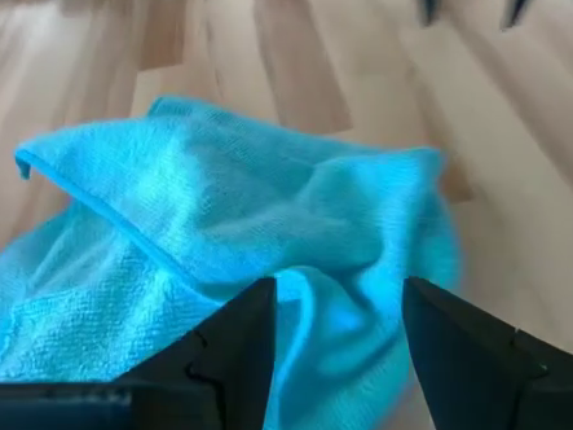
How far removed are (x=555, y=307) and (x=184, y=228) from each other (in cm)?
14.6

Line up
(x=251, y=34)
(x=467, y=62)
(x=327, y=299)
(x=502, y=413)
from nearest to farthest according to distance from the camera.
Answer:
1. (x=502, y=413)
2. (x=327, y=299)
3. (x=467, y=62)
4. (x=251, y=34)

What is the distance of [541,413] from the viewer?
0.052 metres

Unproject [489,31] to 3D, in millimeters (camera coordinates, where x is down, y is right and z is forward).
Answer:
(-121, 135, 272)

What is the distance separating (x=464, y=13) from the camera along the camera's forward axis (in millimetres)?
290

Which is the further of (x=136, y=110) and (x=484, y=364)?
(x=136, y=110)

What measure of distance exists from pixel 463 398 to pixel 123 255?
0.141 metres

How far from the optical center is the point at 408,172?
6.86 inches

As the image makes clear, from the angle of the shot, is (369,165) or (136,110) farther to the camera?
(136,110)

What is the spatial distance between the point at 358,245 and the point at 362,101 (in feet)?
0.373

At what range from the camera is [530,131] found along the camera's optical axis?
0.689ft

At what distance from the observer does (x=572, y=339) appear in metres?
0.143

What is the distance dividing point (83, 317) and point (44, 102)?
198 millimetres

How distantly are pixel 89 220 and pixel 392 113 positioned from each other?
166 millimetres

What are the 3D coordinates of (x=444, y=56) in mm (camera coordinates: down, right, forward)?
(-100, 100, 261)

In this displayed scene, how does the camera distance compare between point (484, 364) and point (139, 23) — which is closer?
point (484, 364)

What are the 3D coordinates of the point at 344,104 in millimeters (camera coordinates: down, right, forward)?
(-65, 34, 245)

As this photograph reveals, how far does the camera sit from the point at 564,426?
48mm

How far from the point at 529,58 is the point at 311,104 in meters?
0.137

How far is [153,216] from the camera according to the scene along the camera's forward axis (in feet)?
0.578

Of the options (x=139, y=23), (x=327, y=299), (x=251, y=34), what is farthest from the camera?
(x=139, y=23)

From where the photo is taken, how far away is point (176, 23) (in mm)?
339

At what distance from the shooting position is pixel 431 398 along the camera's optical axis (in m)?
0.085
